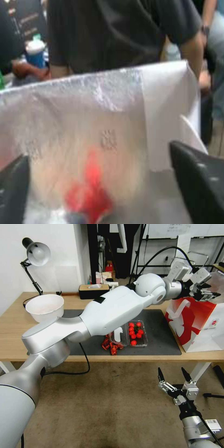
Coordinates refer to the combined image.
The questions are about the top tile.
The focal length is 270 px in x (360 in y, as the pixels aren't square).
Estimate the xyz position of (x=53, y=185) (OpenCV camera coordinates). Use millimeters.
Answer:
(-77, 72, 337)

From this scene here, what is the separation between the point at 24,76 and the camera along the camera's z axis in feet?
4.07

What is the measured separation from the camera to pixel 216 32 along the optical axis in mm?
1997

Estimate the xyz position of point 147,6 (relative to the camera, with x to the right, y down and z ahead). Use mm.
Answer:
(105, -240, 858)

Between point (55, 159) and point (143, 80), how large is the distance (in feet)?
0.42

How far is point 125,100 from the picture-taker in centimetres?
31.0

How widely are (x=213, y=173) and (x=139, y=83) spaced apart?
19.3 cm

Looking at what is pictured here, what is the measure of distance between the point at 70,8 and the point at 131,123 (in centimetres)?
65.0

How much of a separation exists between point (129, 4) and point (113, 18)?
56mm

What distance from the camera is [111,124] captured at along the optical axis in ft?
1.04

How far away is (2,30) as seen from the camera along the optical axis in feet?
4.11

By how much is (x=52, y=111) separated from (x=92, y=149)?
6.0cm

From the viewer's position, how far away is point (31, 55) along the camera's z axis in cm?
131.0

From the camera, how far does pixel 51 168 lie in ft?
1.09

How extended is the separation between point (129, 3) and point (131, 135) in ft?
1.92

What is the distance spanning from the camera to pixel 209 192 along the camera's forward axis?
0.11 m

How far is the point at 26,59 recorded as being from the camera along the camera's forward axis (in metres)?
1.33

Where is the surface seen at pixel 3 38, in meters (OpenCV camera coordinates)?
(-0.528, -0.270, 1.258)
